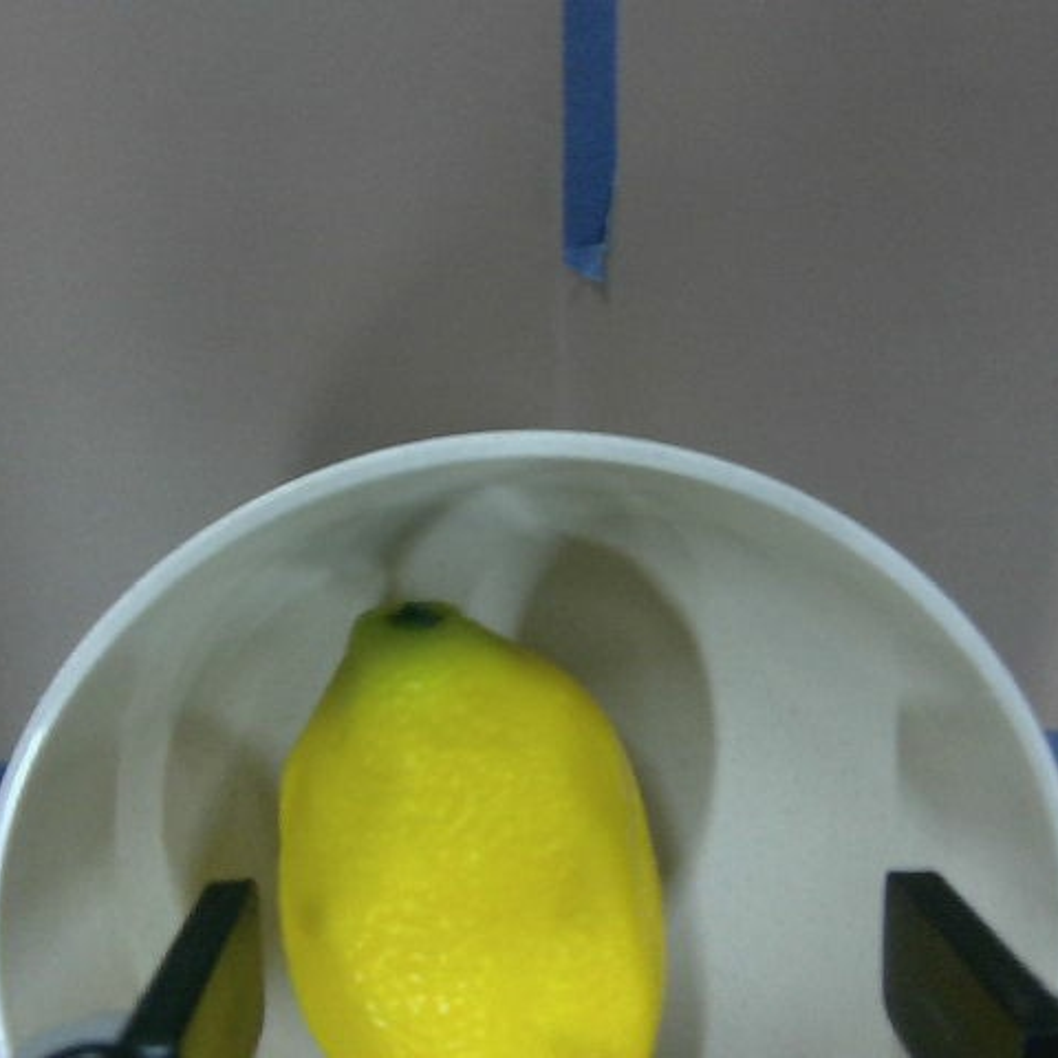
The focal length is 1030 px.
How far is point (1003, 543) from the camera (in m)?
0.20
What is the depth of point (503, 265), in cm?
19.3
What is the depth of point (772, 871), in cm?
21.2
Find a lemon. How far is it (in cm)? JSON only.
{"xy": [472, 891], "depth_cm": 14.8}
